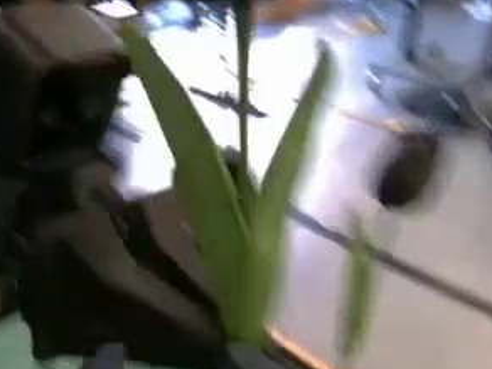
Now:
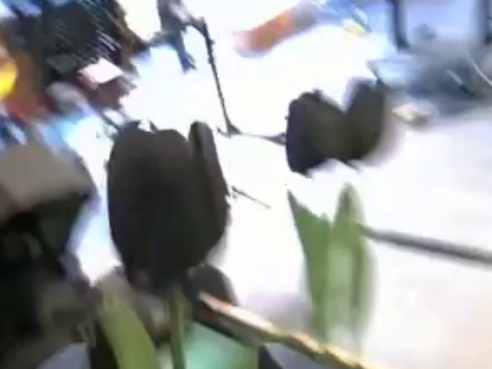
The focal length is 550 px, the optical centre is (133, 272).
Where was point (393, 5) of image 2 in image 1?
[412, 14]
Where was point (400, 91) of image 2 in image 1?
[395, 102]
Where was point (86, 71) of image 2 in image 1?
[100, 8]
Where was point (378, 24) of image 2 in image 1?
[391, 28]
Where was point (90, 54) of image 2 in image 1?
out of view
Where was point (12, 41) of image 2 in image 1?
out of view
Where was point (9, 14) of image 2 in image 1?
out of view
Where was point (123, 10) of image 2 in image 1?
out of view
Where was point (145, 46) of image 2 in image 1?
out of view
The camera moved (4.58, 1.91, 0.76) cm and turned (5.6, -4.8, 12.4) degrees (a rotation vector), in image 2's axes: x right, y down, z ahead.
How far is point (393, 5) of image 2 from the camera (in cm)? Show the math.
Match in image 1: (412, 14)
Lens distortion: small
Without the rotation = (412, 14) rotated by (-5.6, 4.8, -12.4) degrees = (400, 10)
Shift in x = 400 - 393 = 7 px, too small to triangulate
Estimated depth ~ 350.3 cm
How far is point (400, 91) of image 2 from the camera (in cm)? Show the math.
Match in image 1: (395, 102)
Lens distortion: small
Without the rotation = (395, 102) rotated by (-5.6, 4.8, -12.4) degrees = (406, 96)
Shift in x = 406 - 400 = 6 px, too small to triangulate
Estimated depth ~ 320.3 cm
